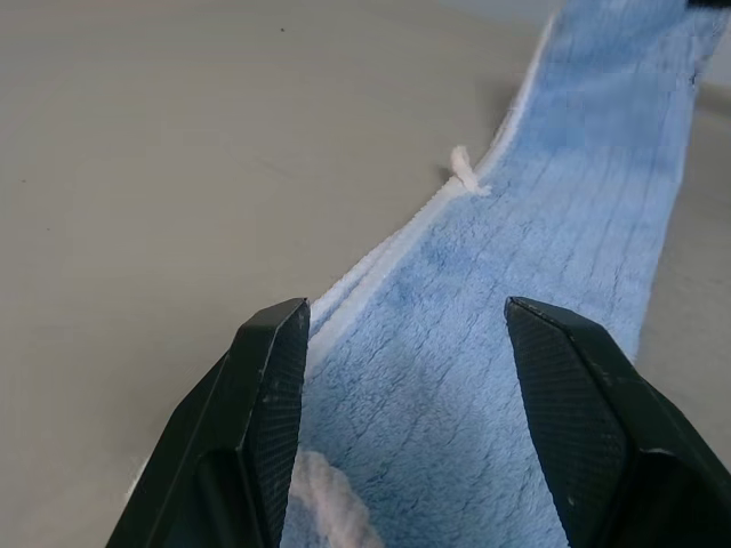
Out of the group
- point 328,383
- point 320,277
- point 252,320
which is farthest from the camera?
point 320,277

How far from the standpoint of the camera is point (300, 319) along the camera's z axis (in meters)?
0.096

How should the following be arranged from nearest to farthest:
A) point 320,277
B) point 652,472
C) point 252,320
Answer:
point 652,472 < point 252,320 < point 320,277

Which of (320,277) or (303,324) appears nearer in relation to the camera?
(303,324)

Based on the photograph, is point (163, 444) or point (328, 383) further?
point (328, 383)

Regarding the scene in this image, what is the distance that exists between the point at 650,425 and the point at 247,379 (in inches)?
2.26

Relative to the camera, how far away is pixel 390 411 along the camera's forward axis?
0.141 meters

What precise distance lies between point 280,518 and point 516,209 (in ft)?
0.620

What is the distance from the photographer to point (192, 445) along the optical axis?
0.060 meters

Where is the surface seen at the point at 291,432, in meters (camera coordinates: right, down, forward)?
(-0.013, 0.028, 0.080)

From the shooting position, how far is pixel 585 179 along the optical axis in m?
0.242

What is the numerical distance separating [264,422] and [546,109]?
0.869ft

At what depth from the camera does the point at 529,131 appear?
26.3cm

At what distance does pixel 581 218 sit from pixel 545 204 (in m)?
0.019

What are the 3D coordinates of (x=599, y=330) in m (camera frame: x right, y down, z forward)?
(0.040, 0.010, 0.077)

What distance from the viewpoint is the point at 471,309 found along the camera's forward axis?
0.578 feet

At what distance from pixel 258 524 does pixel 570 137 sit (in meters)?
0.265

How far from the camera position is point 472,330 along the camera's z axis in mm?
169

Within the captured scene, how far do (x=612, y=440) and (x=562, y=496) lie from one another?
0.019 meters

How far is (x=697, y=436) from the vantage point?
61 mm

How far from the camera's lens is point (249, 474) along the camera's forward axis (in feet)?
0.200

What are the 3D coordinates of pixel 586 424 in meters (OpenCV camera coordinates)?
(0.034, 0.023, 0.069)

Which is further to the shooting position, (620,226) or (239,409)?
(620,226)
